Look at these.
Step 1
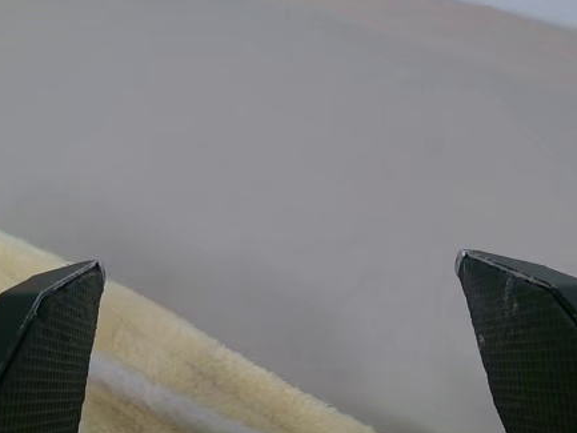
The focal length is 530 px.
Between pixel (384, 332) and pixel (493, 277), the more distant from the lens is pixel (384, 332).
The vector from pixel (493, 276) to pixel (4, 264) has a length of 16.3 centimetres.
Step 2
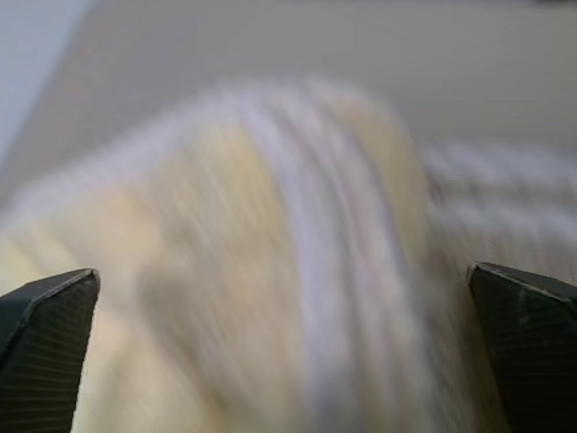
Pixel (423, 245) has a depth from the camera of 10.0 centimetres.
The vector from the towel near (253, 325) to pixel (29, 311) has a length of 3.8 centimetres.
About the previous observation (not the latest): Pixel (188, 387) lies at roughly 15.4 centimetres from the camera.
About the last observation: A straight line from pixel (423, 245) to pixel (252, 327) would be 3.5 centimetres long.
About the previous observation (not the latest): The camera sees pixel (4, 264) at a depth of 18.0 centimetres.
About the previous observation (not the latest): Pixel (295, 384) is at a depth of 16.2 centimetres.
